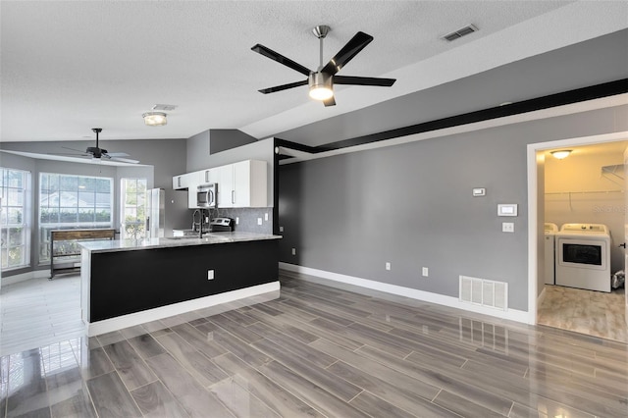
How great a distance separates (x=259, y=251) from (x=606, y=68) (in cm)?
451

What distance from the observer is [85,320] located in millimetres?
3314

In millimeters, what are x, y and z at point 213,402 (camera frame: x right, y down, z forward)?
(-684, 1319, 2066)

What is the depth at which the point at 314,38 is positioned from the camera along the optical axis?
283 centimetres

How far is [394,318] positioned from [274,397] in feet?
6.49

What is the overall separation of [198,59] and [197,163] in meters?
3.96

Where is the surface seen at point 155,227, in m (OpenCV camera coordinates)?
(-3.31, 0.38, 6.34)

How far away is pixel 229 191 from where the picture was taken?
5.34 m

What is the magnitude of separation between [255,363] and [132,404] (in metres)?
0.91

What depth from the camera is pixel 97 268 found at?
3.21 metres

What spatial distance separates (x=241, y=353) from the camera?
2.77 meters

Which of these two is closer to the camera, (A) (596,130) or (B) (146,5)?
(B) (146,5)

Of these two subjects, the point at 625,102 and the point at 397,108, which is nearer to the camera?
the point at 625,102

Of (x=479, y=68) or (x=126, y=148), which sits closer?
(x=479, y=68)

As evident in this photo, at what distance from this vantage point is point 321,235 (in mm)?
5848

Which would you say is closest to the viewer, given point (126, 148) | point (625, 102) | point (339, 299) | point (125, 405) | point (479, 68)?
point (125, 405)

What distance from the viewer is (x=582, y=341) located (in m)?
3.00

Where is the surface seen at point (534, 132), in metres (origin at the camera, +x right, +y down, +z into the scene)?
(2.51, -0.87, 3.46)

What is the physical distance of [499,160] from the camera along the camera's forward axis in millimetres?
3727

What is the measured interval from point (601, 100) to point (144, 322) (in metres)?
5.28

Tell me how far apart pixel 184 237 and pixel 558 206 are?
6748mm

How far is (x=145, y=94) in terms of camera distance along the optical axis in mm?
3840

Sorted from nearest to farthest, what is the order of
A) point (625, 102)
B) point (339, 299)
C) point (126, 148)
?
point (625, 102)
point (339, 299)
point (126, 148)
